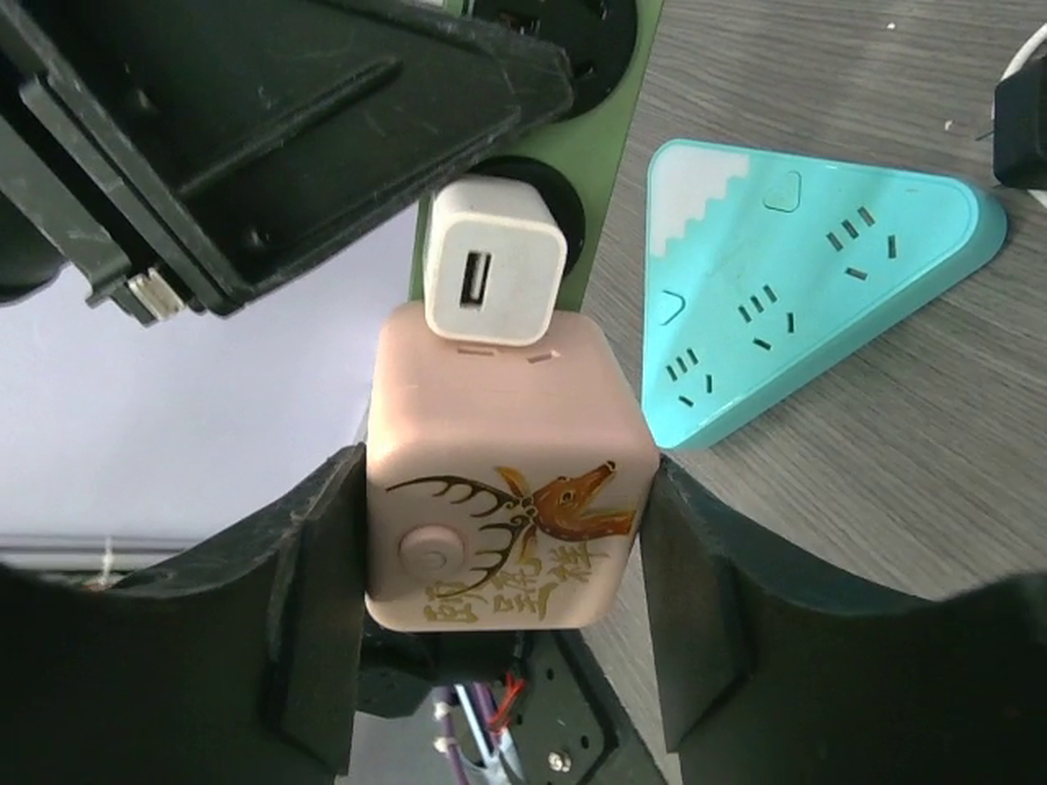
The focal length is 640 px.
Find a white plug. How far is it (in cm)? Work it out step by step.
Position in the image: (496, 244)
Edge pixels: (486, 342), (503, 179)
Apparent size = √((503 − 486)² + (342 − 179)²) = 164 px
Physical size ≈ 3.5 cm
Depth = focal length × physical size ÷ apparent size = 640 × 3.5 ÷ 164 = 13.7 cm
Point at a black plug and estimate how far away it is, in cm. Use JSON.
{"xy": [1020, 118], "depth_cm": 19.6}
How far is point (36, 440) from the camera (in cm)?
52.6
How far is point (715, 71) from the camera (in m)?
0.331
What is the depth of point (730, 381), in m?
0.256
